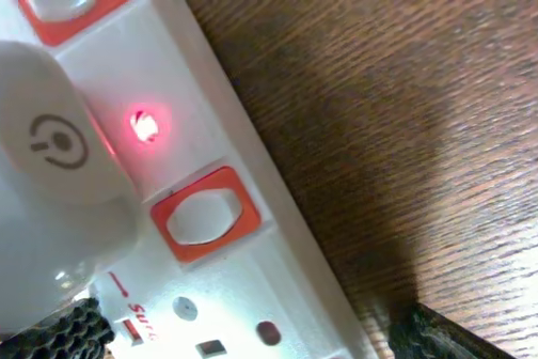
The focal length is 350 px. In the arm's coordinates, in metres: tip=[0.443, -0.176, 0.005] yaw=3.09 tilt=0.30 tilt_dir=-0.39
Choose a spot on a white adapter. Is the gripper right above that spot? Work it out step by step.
White adapter: at (13, 160)
Spot straight below the gripper: (253, 318)
Error right in the picture ≈ -0.022 m
Error up in the picture ≈ 0.052 m
Picture right, in the arm's axes = (cos(yaw), sin(yaw)) = (cos(3.09), sin(3.09)) = (-0.999, 0.052)
Picture up, in the arm's axes = (-sin(yaw), cos(yaw)) = (-0.052, -0.999)
Move = error right * picture right + error up * picture up = -0.022 * (-0.999, 0.052) + 0.052 * (-0.052, -0.999) = (0.019, -0.053) m
New position = tip + move = (0.443, -0.176) + (0.019, -0.053) = (0.462, -0.229) m
Length of the move = sqrt(0.019^2 + (-0.053)^2) = 0.056 m
Lined up (within 0.02 m)? 0.056 >= 0.02, so no
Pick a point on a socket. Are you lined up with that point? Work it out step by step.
Socket: at (237, 279)
Spot straight below the gripper: (253, 318)
Error right in the picture ≈ -0.001 m
Error up in the picture ≈ 0.019 m
Picture right, in the arm's axes = (cos(yaw), sin(yaw)) = (cos(3.09), sin(3.09)) = (-0.999, 0.052)
Picture up, in the arm's axes = (-sin(yaw), cos(yaw)) = (-0.052, -0.999)
Move = error right * picture right + error up * picture up = -0.001 * (-0.999, 0.052) + 0.019 * (-0.052, -0.999) = (0.000, -0.019) m
New position = tip + move = (0.443, -0.176) + (0.000, -0.019) = (0.443, -0.195) m
Length of the move = sqrt(0.000^2 + (-0.019)^2) = 0.019 m
Lined up (within 0.02 m)? 0.019 < 0.02, so yes
